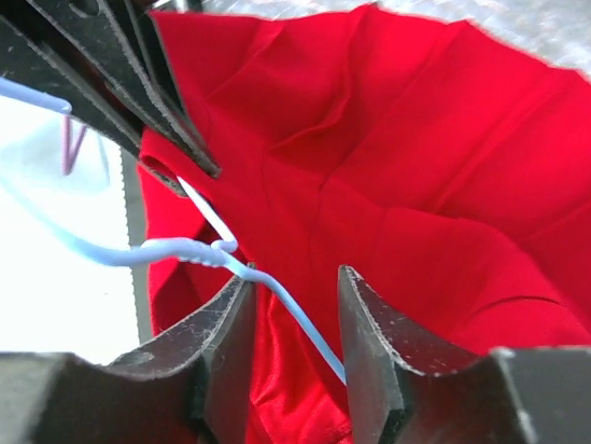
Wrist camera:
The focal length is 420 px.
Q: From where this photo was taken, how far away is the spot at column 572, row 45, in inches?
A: 14 in
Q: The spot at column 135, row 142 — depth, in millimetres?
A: 159 mm
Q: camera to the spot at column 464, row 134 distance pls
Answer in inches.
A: 14 in
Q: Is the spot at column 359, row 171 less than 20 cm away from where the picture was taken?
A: no
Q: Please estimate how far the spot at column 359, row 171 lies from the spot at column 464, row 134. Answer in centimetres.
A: 9 cm
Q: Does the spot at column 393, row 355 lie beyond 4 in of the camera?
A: no
